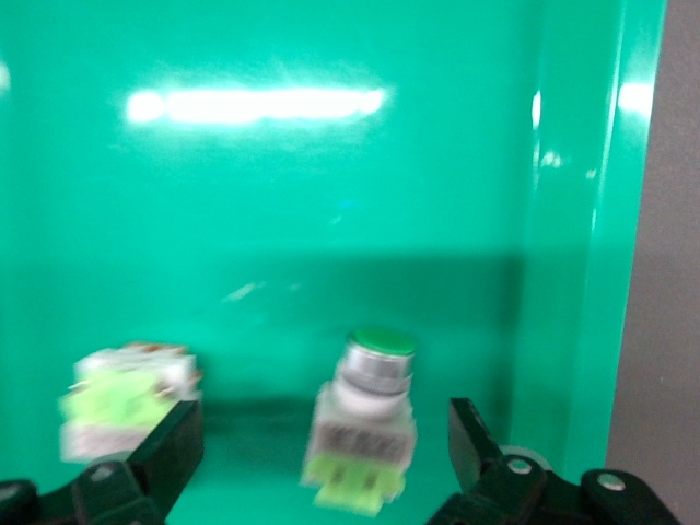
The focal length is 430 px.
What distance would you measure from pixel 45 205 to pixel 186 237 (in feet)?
0.19

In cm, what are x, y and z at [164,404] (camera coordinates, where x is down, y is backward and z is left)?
(5.1, -15.6, 7.0)

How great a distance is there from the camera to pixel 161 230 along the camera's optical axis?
0.17 metres

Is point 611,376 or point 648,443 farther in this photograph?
point 648,443

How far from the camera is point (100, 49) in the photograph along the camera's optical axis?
0.16 meters

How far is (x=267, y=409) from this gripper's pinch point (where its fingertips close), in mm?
33

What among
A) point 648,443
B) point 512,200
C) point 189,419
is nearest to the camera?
point 189,419

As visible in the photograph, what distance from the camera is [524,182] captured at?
0.536 ft

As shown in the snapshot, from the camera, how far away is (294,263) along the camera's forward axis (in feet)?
0.56

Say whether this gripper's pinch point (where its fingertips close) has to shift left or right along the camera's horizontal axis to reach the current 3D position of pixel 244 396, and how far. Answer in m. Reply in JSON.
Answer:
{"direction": "left", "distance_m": 0.037}

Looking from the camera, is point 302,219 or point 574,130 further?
point 302,219

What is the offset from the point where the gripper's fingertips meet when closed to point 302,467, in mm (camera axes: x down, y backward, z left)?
(27, -24, 12)

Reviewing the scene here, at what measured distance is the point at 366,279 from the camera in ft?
0.57

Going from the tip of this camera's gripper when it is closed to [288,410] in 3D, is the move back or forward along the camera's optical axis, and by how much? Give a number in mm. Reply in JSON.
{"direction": "forward", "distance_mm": 19}

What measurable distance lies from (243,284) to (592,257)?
0.13 m

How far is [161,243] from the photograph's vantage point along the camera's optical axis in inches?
6.73

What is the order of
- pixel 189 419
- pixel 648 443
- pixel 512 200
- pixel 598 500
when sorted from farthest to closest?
1. pixel 648 443
2. pixel 512 200
3. pixel 189 419
4. pixel 598 500

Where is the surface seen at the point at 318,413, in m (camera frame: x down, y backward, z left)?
(0.055, -0.159, 0.013)

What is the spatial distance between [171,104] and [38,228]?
0.07m

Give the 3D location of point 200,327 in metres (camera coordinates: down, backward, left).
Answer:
(0.025, -0.177, 0.064)

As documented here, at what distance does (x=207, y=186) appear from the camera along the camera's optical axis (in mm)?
167

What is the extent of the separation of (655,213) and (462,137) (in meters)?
0.09

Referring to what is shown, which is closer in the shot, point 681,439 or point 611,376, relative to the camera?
point 611,376

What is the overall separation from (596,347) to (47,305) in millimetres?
215

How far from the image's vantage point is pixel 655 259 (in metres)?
0.17

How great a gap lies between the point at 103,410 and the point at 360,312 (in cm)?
10.3

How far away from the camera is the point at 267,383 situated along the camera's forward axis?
18.1 centimetres
